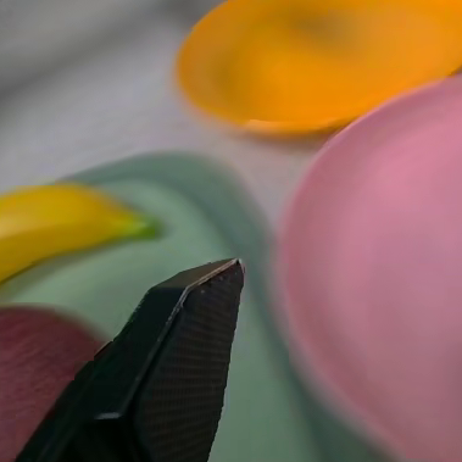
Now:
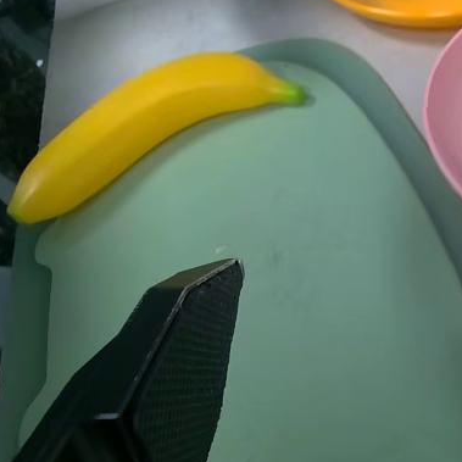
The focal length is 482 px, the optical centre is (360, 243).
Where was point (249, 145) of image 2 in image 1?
[88, 293]
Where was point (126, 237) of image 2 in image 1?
out of view
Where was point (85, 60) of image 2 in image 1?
out of view
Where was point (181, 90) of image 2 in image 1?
[1, 235]
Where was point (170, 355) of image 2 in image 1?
on the gripper
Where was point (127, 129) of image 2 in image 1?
out of view
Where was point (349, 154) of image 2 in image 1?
hidden
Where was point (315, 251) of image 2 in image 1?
hidden
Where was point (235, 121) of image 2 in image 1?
[76, 261]
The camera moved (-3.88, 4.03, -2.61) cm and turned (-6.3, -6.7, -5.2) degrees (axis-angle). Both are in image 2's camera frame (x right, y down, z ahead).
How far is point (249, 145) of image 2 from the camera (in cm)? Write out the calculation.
In image 1: (88, 293)
Lens distortion: small
Without the rotation = (88, 293) rotated by (6.3, 6.7, 5.2) degrees = (158, 218)
Shift in x = 158 - 249 = -91 px
Pixels from centre = 158 - 360 = -202 px
Depth = (focal length · move right - pixels from centre · move ahead) / shift = (482 · (-3.88) - (-202) · (-2.61)) / (-91) = (-1870.16 - 527.22) / (-91) = -2397.38 / (-91) = 26.3 cm
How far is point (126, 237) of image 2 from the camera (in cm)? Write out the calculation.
In image 1: out of view, so can't triangulate
Estimated depth ≈ 23.8 cm
